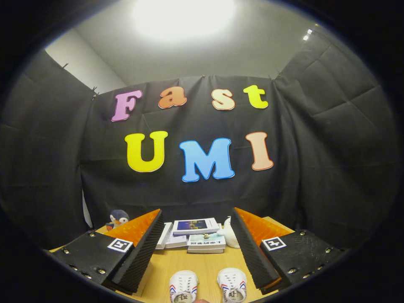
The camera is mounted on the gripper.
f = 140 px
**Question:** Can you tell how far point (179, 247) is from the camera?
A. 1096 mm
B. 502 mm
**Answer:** B

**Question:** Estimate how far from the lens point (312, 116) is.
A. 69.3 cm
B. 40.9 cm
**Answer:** A

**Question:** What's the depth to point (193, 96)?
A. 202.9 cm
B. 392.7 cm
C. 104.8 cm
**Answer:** C

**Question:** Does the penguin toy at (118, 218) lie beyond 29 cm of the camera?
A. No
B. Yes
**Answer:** B

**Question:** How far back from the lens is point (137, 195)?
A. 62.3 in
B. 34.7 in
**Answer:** B

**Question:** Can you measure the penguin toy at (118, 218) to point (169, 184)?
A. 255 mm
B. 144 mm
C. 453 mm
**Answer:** C

